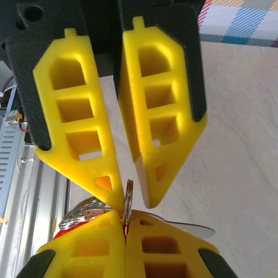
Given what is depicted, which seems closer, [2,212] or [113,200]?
[113,200]

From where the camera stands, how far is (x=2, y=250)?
305mm

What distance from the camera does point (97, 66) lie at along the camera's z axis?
0.386 feet

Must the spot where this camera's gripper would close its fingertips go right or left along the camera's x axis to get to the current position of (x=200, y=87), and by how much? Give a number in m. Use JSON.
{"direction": "right", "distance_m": 0.026}

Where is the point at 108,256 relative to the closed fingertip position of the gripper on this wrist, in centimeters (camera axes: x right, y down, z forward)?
(-0.3, -0.4, -3.2)

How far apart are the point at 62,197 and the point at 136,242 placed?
1.066 ft

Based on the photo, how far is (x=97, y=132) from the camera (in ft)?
0.244

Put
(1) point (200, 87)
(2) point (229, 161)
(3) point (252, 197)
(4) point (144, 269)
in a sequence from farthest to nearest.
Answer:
(2) point (229, 161) > (3) point (252, 197) > (1) point (200, 87) > (4) point (144, 269)

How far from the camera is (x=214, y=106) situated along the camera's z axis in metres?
0.531

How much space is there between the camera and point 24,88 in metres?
0.068

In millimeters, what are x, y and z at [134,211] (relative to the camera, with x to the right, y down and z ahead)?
(-2, 29, 90)

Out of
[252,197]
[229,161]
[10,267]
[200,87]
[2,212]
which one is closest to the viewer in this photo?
[200,87]

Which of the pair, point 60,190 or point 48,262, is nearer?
point 48,262

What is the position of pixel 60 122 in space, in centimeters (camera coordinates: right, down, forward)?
(-2.5, -0.5, 7.0)

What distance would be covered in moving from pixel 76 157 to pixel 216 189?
38.9 cm

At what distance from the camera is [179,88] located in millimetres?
77

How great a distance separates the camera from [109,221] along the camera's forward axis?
82mm

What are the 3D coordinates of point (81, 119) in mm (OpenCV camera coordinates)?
(-20, -7, 78)

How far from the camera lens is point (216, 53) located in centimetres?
64.5

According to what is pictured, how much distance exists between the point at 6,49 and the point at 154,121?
0.052 meters

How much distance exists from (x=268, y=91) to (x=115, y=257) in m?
0.650

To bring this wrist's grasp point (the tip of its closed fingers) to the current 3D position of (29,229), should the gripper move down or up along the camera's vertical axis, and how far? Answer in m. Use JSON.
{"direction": "down", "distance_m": 0.100}

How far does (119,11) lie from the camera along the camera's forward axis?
0.072 meters

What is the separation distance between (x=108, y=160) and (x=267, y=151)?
19.60 inches

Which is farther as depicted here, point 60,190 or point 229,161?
point 229,161

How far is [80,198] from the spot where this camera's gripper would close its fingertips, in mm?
292

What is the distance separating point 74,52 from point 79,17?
0.013 m
